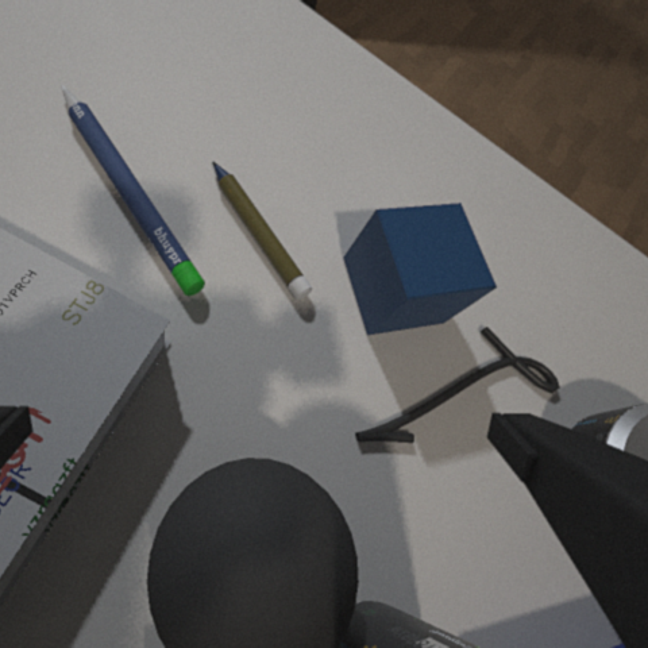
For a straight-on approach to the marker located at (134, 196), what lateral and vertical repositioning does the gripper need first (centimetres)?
left 6.2 cm, up 3.4 cm
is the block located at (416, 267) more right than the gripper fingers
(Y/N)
Y
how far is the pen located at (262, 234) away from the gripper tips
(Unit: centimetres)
14.3 cm
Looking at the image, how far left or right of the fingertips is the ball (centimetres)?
left 0.3 cm
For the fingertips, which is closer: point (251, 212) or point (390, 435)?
point (390, 435)
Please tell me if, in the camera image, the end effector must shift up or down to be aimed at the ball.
down
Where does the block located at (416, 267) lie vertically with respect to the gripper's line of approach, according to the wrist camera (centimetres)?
up 0.8 cm
